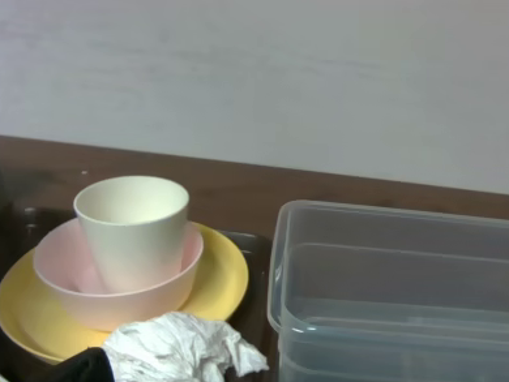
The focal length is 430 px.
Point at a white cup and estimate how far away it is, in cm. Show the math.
Location: (129, 207)
Opposite edges: (122, 177), (161, 282)
Span in the image = √((161 − 122)² + (282 − 177)²) = 112 px
True span ≈ 8.7 cm
Depth = focal length × true span / span in the image = 430 × 8.7 / 112 = 33.4 cm
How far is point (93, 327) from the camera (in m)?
0.300
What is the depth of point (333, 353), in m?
0.208
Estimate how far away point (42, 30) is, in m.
0.537
